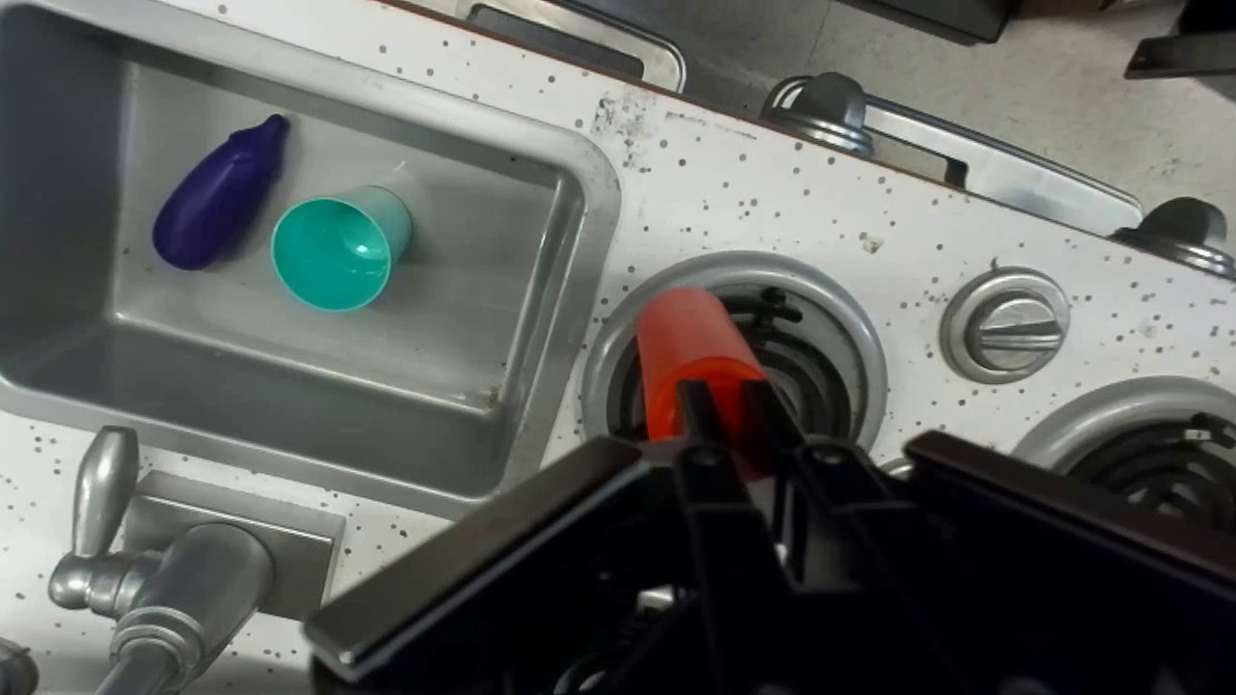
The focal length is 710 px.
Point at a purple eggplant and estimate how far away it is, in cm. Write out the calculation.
Location: (218, 204)
Endpoints: (172, 263), (282, 117)
Apparent size = sqrt((282 - 172)^2 + (263 - 117)^2) = 183 px
Actual size: about 8.8 cm
Depth = focal length * actual size / apparent size = 710 * 8.8 / 183 = 34.1 cm
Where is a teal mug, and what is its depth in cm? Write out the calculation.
Location: (338, 252)
Endpoints: (331, 197), (359, 308)
Apparent size = sqrt((359 - 331)^2 + (308 - 197)^2) = 114 px
Actual size: about 5.1 cm
Depth = focal length * actual size / apparent size = 710 * 5.1 / 114 = 31.8 cm
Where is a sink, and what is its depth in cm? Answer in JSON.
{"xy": [454, 291], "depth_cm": 36.6}
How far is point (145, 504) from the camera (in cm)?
31.4
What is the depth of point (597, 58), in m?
0.37
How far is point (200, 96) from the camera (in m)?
0.34
